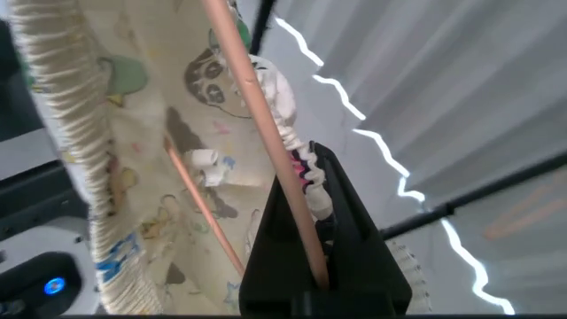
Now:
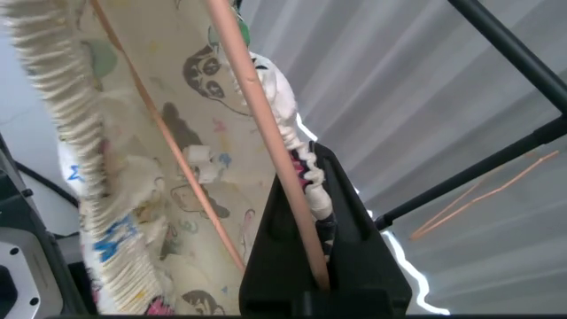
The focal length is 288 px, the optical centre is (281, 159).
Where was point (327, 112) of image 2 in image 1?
[375, 89]
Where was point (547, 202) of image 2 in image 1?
out of view
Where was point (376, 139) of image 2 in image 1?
[431, 117]
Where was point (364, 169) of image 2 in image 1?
[416, 150]
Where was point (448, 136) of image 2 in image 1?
[519, 112]
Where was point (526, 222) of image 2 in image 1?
out of view
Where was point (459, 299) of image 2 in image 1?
[524, 291]
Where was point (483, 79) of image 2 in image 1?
out of view
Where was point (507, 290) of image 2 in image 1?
out of view
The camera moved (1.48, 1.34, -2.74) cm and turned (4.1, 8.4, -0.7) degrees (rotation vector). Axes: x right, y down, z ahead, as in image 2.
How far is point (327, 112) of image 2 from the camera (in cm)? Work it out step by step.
Match in image 1: (375, 89)
Lens distortion: small
Without the rotation = (375, 89) rotated by (-4.1, -8.4, 0.7) degrees = (330, 113)
Parallax in x = 330 - 327 = 3 px, too small to triangulate
Depth by eye ≈ 163.0 cm
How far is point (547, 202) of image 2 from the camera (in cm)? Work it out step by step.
Match in image 1: out of view, so can't triangulate
Depth by eye ≈ 101.7 cm
